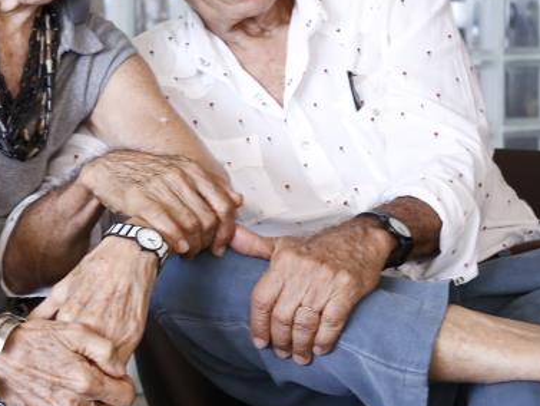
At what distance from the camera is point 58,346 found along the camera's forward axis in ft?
4.59

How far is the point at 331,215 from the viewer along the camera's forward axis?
77.8 inches

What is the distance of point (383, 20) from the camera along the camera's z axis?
6.78ft

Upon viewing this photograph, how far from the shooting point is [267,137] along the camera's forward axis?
202 cm

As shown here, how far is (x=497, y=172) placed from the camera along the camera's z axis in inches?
80.9

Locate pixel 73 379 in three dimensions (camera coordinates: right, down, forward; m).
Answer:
(-0.19, 0.17, 1.38)

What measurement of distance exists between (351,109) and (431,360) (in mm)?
570

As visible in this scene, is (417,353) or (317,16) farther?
(317,16)

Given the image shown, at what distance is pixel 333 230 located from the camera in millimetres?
1693

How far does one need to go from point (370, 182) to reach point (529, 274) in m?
0.27

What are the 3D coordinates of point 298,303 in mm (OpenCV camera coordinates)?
(31, 112, 1574)

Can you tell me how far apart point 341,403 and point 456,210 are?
1.01ft

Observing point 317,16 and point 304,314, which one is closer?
point 304,314

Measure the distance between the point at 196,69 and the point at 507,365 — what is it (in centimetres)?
73

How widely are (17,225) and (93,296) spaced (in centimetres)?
27

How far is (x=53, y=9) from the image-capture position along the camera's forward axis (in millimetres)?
1811

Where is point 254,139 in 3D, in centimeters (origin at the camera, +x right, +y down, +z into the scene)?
(-2, -9, 201)

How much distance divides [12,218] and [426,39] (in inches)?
26.8

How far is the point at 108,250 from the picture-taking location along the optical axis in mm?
1535

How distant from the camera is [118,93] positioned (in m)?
1.84

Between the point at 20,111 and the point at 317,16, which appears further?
the point at 317,16
